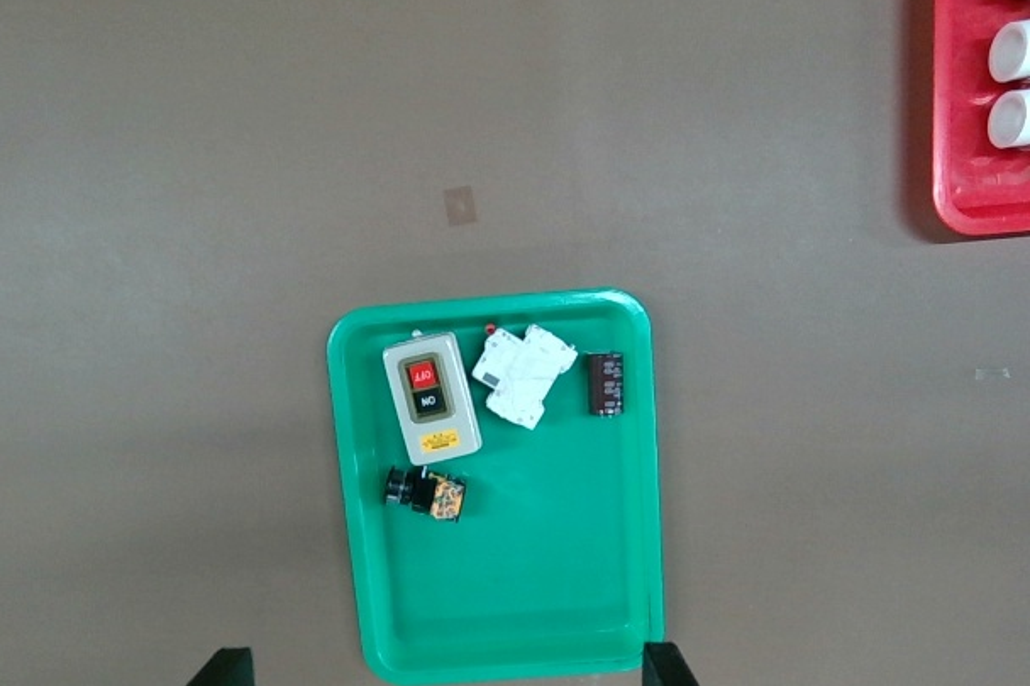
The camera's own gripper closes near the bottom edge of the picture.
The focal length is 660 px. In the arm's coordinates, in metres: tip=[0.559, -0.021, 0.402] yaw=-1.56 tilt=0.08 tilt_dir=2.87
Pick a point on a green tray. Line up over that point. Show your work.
Green tray: at (542, 583)
Going straight down, the gripper lands at: (491, 408)
Error right in the image: about 0.042 m
Error up in the image: about -0.165 m
Image right, in the arm's axes = (cos(yaw), sin(yaw)) = (cos(-1.56), sin(-1.56)) = (0.011, -1.000)
Image up, in the arm's axes = (-sin(yaw), cos(yaw)) = (1.000, 0.011)
Move = error right * image right + error up * image up = 0.042 * (0.011, -1.000) + (-0.165) * (1.000, 0.011) = (-0.165, -0.044) m
Target = tip + move = (0.559, -0.021) + (-0.165, -0.044) = (0.394, -0.065) m
Distance to move = sqrt((-0.165)^2 + (-0.044)^2) = 0.171 m
Lined up before moving (within 0.02 m)? 0.171 >= 0.02, so no
